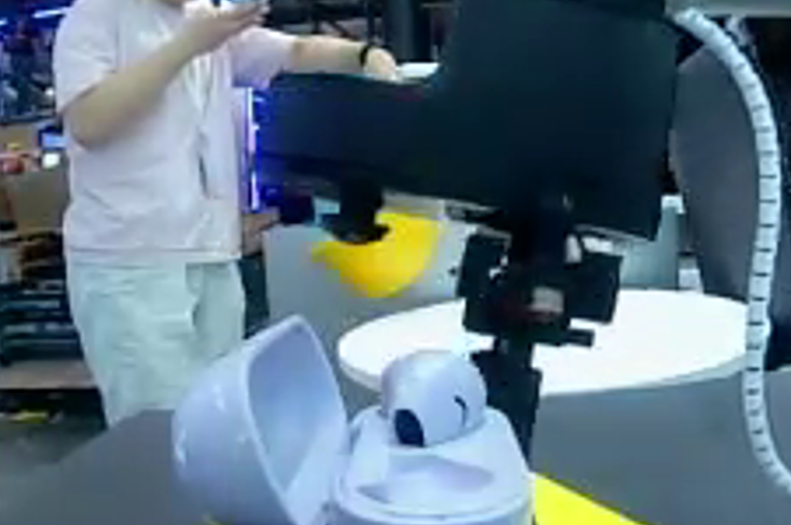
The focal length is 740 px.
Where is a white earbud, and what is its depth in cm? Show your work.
Location: (432, 386)
Opposite edges: (383, 399), (484, 399)
Apparent span = 484 - 383 = 101 px
Real span: about 1.4 cm
Depth = focal length * real span / apparent span = 740 * 1.4 / 101 = 10.3 cm
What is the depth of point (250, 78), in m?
1.490
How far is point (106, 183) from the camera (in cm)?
123.3
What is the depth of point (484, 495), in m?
0.086
